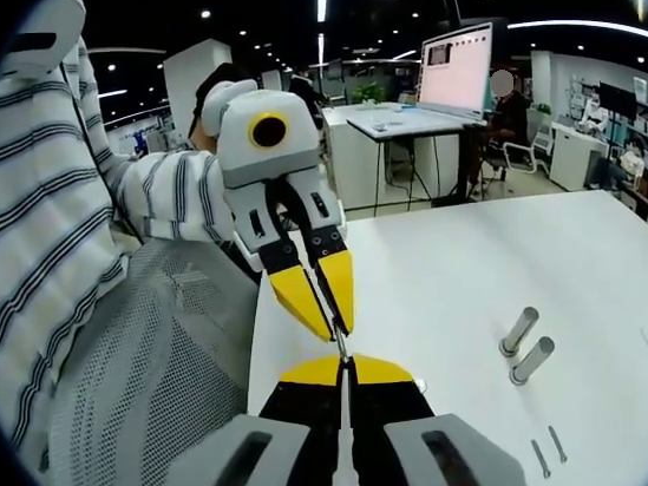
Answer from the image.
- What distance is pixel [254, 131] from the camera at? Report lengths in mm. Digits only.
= 150
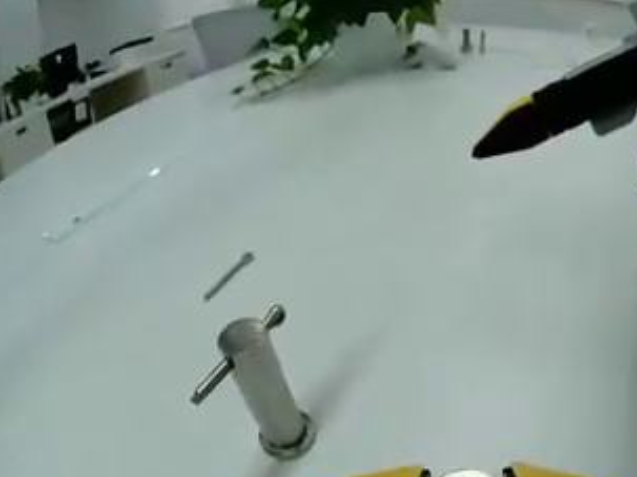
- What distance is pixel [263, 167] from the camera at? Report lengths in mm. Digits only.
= 488
